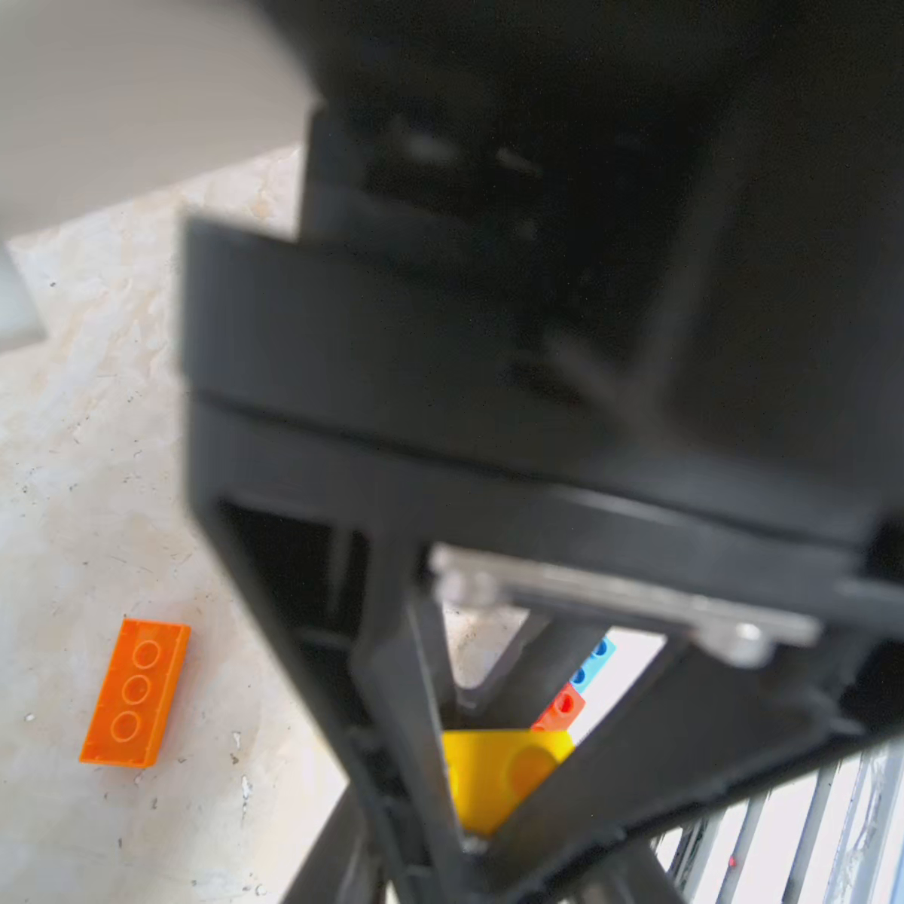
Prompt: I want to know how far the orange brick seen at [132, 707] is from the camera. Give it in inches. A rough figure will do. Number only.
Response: 10

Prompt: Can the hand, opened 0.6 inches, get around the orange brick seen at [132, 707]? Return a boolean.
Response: false

